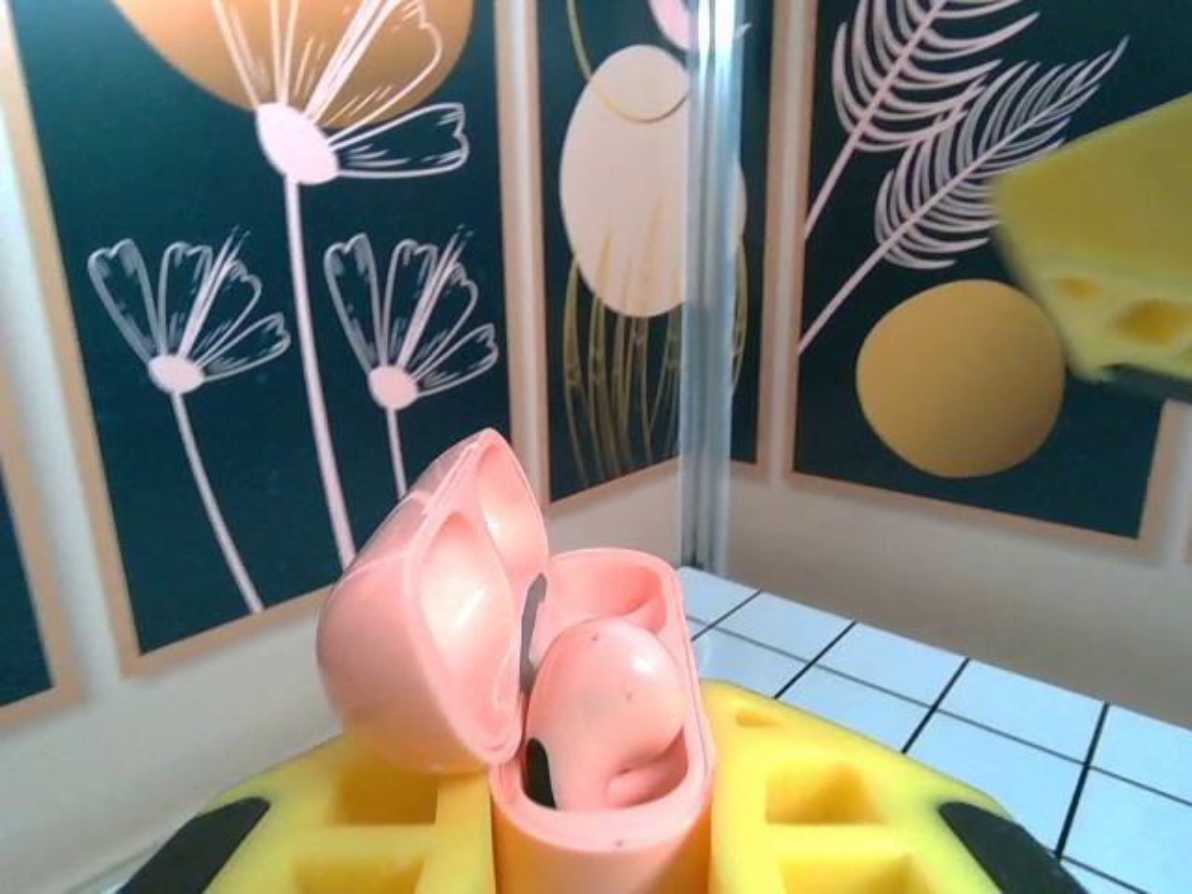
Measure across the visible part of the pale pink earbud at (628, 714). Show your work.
Real size ≈ 1.5 cm
Edge pixels: (528, 714), (684, 714)
Apparent size = 684 - 528 = 156 px
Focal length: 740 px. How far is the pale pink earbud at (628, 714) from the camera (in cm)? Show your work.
Distance = focal length * real size / apparent size = 740 * 1.5 / 156 = 7.1 cm
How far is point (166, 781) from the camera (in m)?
0.457
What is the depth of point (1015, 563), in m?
0.659
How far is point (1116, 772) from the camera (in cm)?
49.0
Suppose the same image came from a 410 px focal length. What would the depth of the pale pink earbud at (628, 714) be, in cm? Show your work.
Distance = focal length * real size / apparent size = 410 * 1.5 / 156 = 3.9 cm
